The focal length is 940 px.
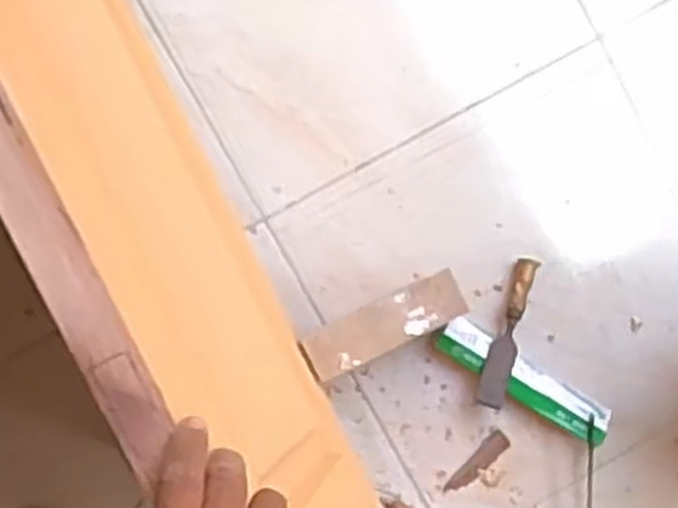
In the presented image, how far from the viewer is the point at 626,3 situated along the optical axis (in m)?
1.293

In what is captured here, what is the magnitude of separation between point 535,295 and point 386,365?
0.216 metres

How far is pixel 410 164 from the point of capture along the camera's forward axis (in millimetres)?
1258

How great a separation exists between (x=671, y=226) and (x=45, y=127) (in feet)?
2.839

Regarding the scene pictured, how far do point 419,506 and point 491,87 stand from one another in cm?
55.8

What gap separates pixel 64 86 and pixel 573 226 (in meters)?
0.706

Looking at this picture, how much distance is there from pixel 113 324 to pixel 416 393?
2.306 ft

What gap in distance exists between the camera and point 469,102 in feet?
4.147

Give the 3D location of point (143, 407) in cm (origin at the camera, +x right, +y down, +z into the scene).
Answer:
(-11.0, 8.9, 55.1)

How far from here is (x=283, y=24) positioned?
1290 mm

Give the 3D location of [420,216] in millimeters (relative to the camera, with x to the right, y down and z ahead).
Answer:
(108, -47, 1244)

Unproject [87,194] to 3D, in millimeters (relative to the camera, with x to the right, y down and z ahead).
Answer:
(-166, -37, 677)

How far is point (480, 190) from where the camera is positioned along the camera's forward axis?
1.246 metres

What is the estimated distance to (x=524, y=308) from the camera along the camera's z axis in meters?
1.206

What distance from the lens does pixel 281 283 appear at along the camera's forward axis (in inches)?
47.84

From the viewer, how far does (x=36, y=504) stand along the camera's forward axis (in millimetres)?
1178

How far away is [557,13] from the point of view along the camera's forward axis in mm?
1267
